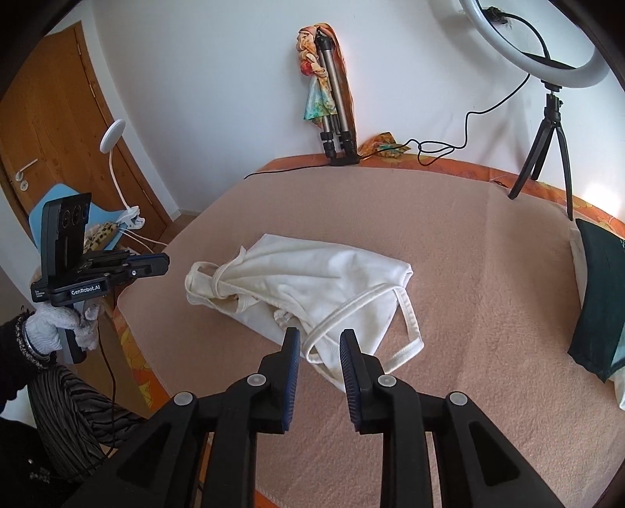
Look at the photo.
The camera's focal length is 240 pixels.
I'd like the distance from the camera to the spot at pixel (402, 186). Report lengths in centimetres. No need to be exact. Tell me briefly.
The estimated depth of the spot at pixel (402, 186) from the camera is 37 centimetres.
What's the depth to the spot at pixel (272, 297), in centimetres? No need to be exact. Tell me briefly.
The camera sees the spot at pixel (272, 297) at a depth of 22 centimetres.
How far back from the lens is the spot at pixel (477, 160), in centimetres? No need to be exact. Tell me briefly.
The camera is separated from the spot at pixel (477, 160) by 37 centimetres.
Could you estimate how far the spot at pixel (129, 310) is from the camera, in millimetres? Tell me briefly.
From the viewpoint of this photo, the spot at pixel (129, 310) is 365 millimetres away.
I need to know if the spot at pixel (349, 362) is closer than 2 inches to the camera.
nope
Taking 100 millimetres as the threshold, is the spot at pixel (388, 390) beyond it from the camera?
nope
